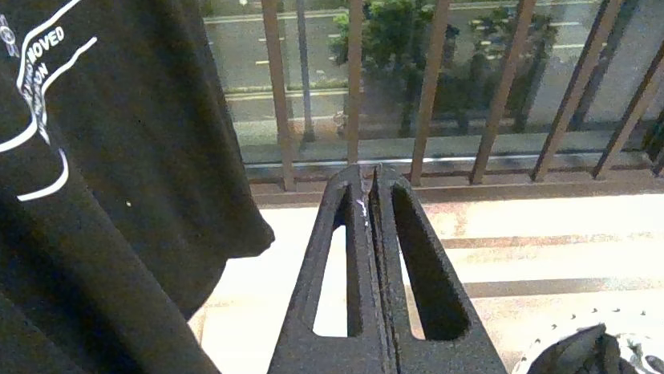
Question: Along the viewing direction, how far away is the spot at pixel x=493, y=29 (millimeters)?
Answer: 996 mm

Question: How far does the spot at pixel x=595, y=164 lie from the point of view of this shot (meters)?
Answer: 1.190 m

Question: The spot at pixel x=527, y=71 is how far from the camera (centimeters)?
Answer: 105.9 cm

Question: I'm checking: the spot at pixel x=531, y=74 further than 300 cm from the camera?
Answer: no

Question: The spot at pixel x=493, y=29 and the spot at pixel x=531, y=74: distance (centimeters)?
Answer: 13.6 cm

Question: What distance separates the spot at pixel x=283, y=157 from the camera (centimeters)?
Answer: 117.9 cm

